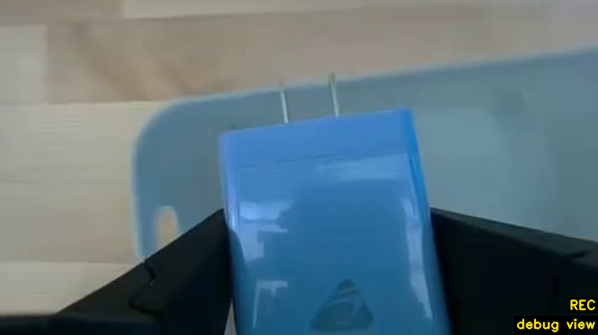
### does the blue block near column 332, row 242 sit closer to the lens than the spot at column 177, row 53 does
Yes.

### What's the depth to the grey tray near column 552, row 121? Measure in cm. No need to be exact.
About 22 centimetres.

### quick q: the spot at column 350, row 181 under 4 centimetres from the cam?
No.

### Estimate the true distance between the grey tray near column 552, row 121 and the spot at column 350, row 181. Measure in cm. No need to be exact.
About 18 centimetres.

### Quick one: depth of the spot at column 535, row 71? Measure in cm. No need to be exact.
About 21 centimetres.

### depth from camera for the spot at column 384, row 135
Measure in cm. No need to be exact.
About 9 centimetres.

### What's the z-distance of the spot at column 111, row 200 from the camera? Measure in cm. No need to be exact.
About 24 centimetres.

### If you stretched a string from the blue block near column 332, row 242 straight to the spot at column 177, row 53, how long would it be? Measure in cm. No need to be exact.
About 18 centimetres.

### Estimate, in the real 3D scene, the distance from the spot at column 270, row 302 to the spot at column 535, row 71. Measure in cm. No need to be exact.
About 20 centimetres.

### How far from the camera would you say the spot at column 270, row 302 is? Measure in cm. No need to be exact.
About 9 centimetres.

